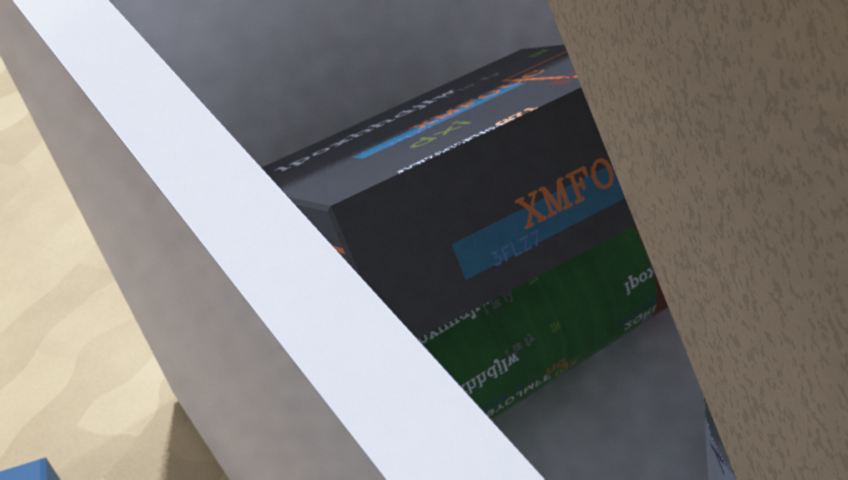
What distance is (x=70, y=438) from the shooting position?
0.363 metres

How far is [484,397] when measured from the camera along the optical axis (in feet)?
0.998

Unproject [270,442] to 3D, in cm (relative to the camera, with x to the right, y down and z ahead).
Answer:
(-2.3, 3.1, 19.5)

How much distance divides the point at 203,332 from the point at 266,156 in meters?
0.129

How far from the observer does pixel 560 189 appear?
23.8 cm

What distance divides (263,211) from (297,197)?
9.1 centimetres

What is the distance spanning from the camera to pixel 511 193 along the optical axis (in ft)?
0.767

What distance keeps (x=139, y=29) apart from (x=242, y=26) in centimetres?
2.5

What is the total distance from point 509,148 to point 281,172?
0.064 meters

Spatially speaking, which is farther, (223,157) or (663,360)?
(663,360)

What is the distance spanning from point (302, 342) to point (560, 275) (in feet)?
0.583

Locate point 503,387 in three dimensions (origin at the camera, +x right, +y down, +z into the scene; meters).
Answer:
(0.019, 0.035, 0.306)

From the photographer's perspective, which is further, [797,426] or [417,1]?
[417,1]

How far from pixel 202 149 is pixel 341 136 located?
0.439 ft

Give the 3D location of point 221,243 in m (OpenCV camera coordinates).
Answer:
(-0.023, 0.000, 0.147)

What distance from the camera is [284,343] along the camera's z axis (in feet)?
0.439

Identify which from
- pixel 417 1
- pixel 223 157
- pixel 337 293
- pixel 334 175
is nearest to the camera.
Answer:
pixel 337 293

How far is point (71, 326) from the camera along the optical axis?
0.396 meters

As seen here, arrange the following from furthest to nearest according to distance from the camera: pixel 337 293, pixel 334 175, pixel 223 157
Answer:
1. pixel 334 175
2. pixel 223 157
3. pixel 337 293

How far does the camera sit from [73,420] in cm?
36.8

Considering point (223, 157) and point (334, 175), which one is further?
point (334, 175)

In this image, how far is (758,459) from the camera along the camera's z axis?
0.164m

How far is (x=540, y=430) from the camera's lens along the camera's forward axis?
32.7cm
